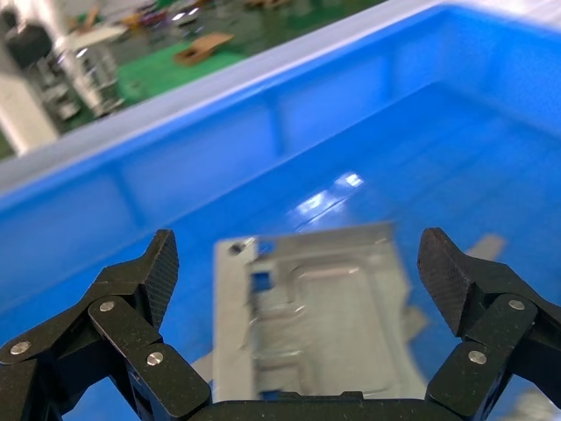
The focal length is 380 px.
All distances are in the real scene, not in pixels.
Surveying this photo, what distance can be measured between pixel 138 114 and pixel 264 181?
6.61 inches

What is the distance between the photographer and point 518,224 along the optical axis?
279 millimetres

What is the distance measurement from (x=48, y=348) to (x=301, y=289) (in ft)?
0.534

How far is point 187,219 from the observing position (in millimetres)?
306

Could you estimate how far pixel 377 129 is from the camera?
37.5 centimetres

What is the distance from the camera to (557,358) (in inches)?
3.86

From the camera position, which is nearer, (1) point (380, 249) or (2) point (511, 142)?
(1) point (380, 249)

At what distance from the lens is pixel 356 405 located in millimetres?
73

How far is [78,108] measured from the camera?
102.60 inches

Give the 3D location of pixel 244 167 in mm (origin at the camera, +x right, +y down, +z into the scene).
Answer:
(-31, -36, 320)

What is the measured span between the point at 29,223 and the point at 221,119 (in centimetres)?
14.5

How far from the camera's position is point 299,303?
0.757 feet

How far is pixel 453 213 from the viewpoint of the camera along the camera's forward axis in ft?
0.959

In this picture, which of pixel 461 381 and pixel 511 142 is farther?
pixel 511 142

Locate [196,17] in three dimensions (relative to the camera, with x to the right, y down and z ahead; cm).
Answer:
(-83.1, -191.5, 375.9)

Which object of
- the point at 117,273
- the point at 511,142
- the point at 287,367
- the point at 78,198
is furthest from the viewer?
the point at 511,142

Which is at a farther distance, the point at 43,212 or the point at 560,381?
the point at 43,212

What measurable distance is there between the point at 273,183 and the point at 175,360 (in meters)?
0.252

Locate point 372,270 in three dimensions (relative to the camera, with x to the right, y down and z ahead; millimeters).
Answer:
(58, 38, 241)

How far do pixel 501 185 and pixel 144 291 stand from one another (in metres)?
0.293

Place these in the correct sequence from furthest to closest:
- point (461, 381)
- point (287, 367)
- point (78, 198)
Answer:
1. point (78, 198)
2. point (287, 367)
3. point (461, 381)

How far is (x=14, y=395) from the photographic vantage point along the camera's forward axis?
0.078 metres

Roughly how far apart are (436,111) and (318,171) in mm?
147
